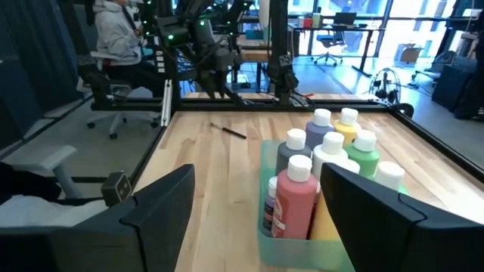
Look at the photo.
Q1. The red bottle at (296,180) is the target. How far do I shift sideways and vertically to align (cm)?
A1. Move 5.5cm right and 9.8cm down to align with the red bottle at (296,180).

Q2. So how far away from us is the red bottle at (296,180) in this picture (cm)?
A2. Its depth is about 29.1cm.

